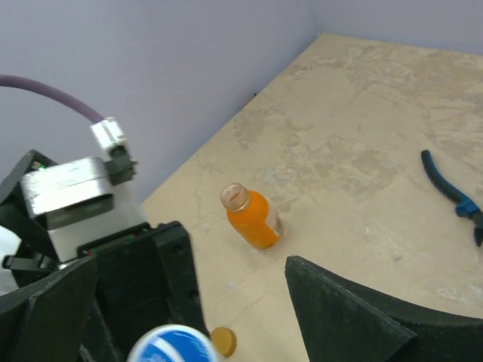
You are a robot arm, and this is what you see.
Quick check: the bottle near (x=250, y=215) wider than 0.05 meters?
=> yes
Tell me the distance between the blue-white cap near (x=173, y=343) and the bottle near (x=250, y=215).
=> 0.361 meters
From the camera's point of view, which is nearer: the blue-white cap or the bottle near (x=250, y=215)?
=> the blue-white cap
